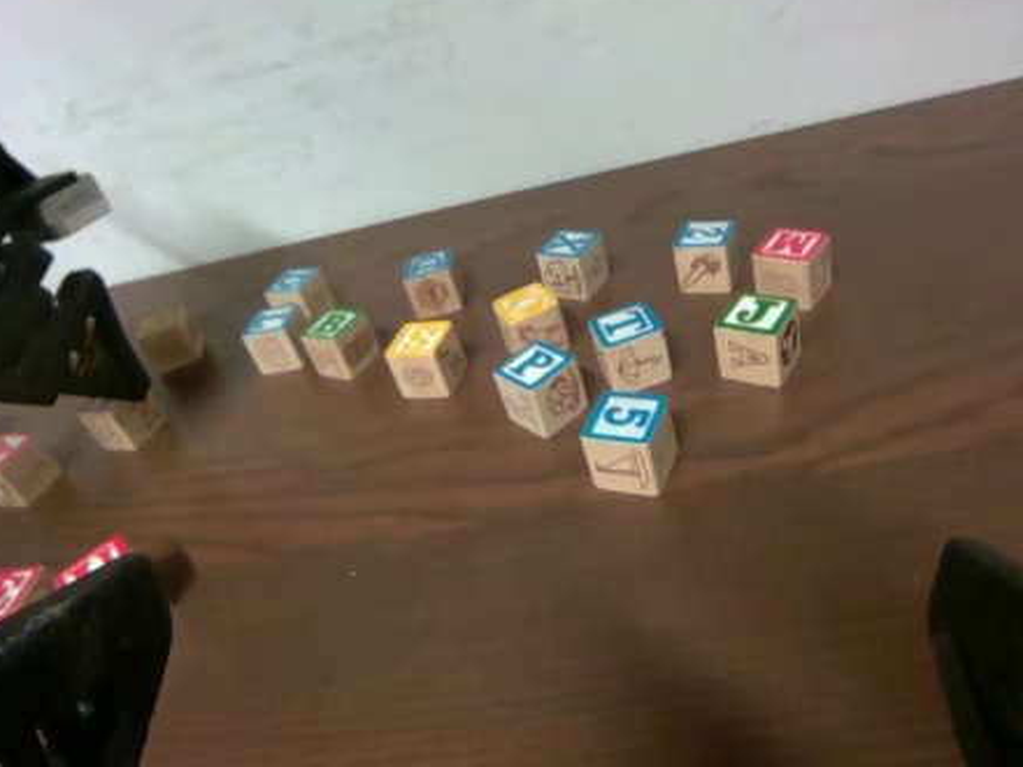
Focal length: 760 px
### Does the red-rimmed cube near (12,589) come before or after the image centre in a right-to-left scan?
after

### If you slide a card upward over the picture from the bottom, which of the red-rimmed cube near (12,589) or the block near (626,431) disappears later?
the block

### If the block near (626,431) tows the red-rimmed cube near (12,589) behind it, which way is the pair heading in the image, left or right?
right

